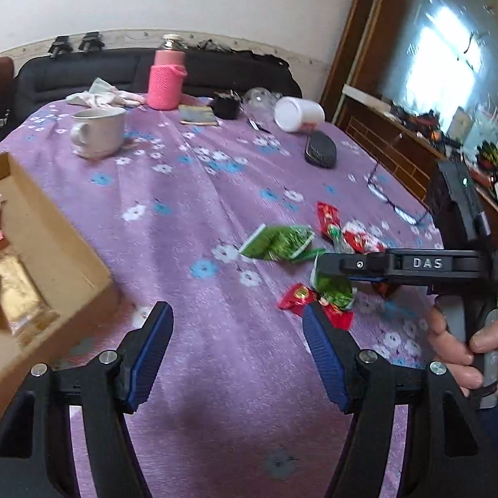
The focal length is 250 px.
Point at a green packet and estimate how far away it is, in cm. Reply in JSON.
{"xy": [273, 243], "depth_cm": 24.3}
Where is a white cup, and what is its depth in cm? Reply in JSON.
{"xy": [96, 135], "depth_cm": 28.7}
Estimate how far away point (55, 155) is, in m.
0.302
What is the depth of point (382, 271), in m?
0.161
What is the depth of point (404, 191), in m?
0.480
